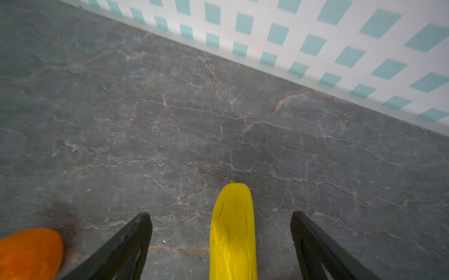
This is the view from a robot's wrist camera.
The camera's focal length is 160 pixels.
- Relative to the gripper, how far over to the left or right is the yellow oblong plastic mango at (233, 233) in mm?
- 13 millimeters right
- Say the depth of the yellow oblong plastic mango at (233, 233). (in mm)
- 149 millimeters
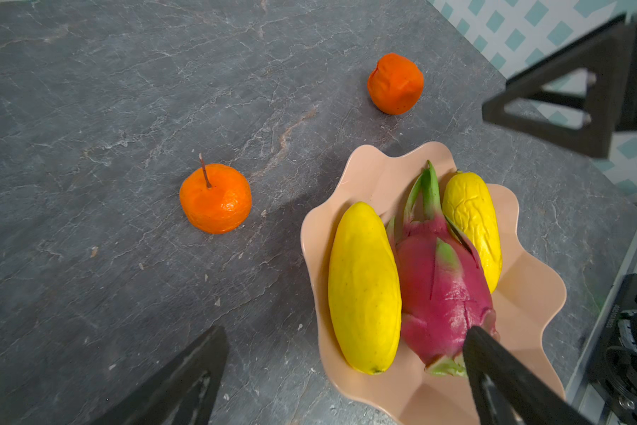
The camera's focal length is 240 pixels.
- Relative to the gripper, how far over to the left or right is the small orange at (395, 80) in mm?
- 73 millimeters right
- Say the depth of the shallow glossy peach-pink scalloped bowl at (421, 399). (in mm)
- 189 millimeters
